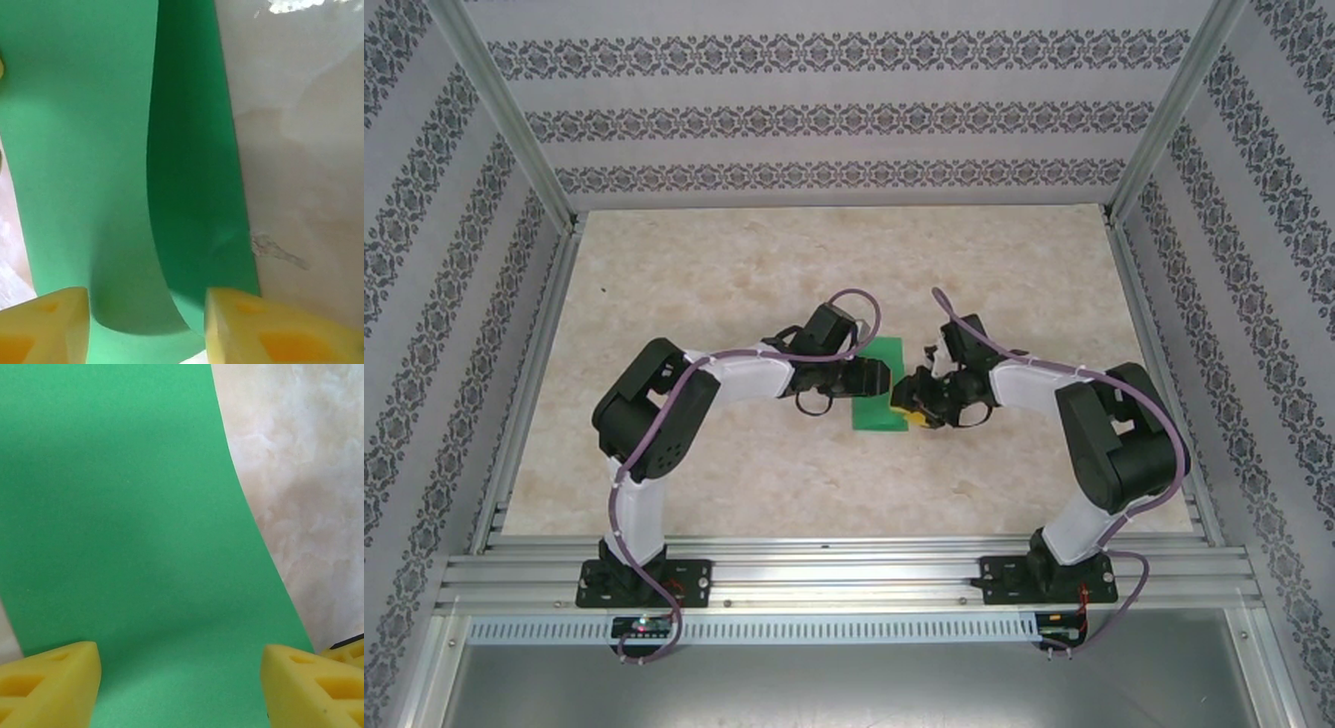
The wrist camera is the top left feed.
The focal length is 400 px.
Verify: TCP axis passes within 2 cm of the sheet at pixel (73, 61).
Nope
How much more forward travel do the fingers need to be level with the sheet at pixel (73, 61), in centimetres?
About 2.8 cm along the axis.
